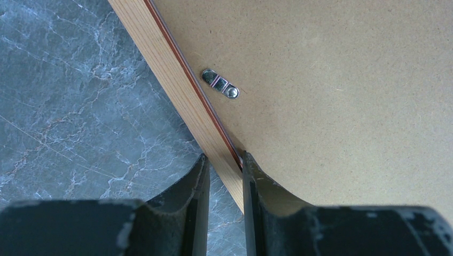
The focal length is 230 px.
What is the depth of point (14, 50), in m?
0.124
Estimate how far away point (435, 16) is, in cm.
13.0
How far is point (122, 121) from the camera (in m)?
0.146
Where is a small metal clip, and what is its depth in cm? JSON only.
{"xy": [217, 82], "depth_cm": 13.6}
